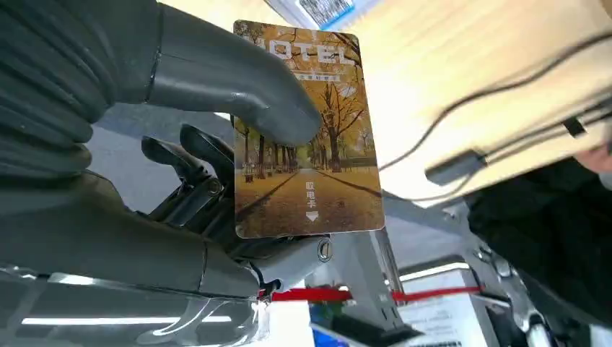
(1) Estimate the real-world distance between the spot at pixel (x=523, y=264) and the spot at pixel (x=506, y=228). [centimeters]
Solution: 8.6 cm
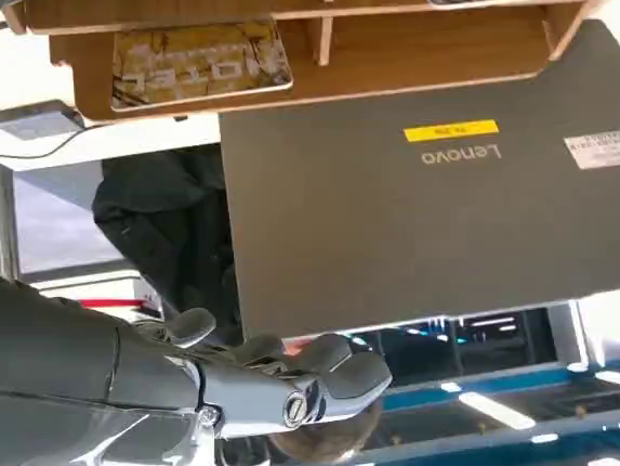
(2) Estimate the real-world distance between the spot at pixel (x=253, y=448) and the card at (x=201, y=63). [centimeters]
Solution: 214.0 cm
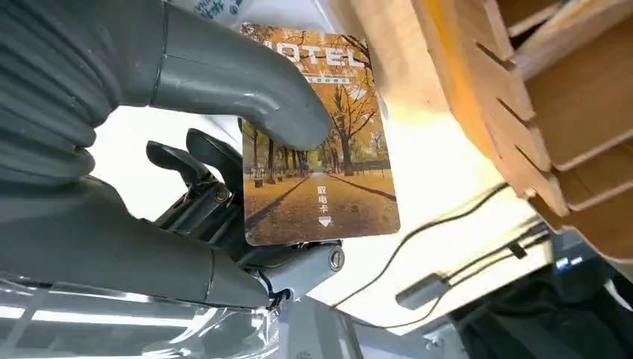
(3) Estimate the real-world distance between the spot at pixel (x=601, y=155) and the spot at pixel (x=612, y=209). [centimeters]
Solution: 3.0 cm
